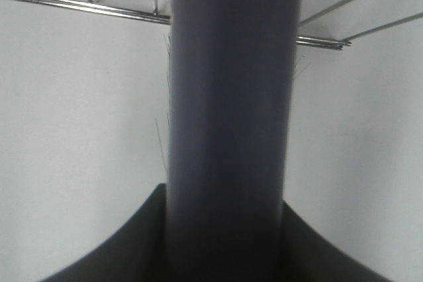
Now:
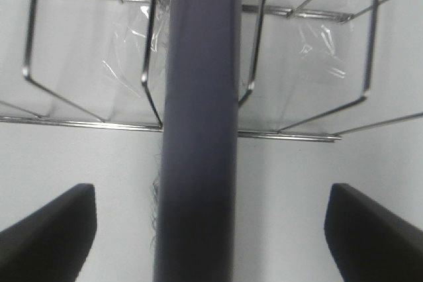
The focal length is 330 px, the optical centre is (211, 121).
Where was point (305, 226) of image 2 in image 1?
[299, 133]
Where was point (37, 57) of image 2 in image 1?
out of view
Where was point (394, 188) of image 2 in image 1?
[393, 102]
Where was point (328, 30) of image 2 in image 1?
out of view
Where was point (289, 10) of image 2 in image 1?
out of view
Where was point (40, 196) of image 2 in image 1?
[21, 80]
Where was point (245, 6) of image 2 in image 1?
out of view
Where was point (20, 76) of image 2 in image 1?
out of view
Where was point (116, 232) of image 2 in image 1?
[104, 125]
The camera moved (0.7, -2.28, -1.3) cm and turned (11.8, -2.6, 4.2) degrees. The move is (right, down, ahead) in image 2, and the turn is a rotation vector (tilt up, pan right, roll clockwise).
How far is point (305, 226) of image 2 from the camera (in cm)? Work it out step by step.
In image 1: (299, 133)
Lens distortion: small
Without the rotation = (299, 133) rotated by (-11.8, 2.6, -4.2) degrees = (321, 196)
Disparity in y = 196 − 226 = -30 px
Pixels from centre = 196 − 121 = 75 px
Depth = (focal length × move down − pixels from centre × move ahead) / disparity = (330 × (-2.28) − 75 × (-1.3)) / (-30) = (-752.4 − (-97.5)) / (-30) = -654.9 / (-30) = 21.8 cm
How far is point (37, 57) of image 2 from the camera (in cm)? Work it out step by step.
In image 1: out of view, so can't triangulate
Depth ≈ 21.7 cm
